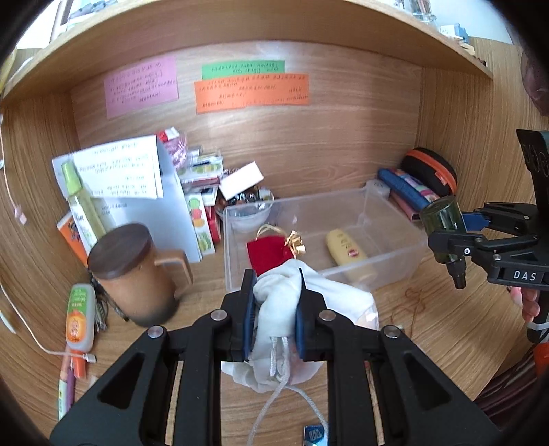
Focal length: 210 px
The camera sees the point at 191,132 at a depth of 33.3 cm.
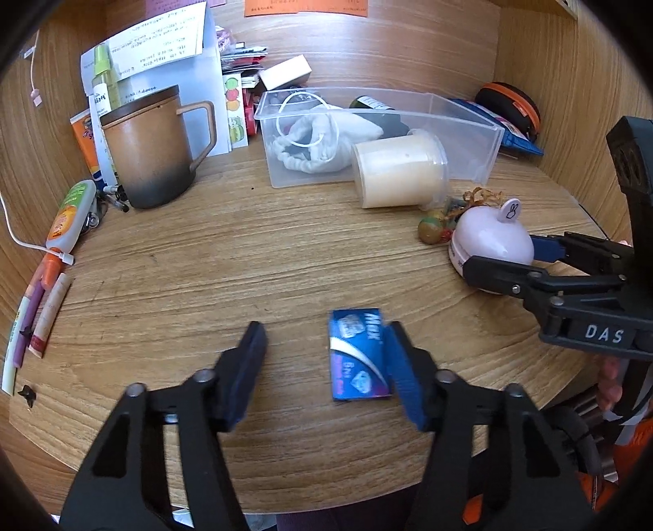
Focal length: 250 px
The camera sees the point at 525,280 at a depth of 9.9 cm.
